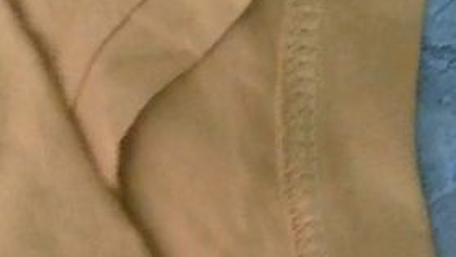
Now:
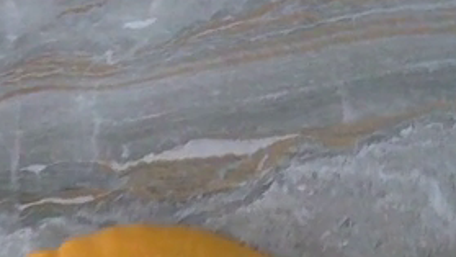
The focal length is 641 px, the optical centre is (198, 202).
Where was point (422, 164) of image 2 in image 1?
out of view
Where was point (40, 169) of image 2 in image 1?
out of view
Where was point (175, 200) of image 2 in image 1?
out of view
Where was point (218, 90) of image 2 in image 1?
out of view
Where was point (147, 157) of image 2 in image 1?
out of view
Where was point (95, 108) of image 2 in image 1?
out of view
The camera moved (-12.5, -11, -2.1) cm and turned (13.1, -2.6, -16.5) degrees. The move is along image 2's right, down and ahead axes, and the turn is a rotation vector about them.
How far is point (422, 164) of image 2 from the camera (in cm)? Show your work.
Same point in image 1: out of view, so can't triangulate
Depth: about 19.3 cm
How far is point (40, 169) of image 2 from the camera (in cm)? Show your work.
Same point in image 1: out of view, so can't triangulate
Depth: about 25.5 cm
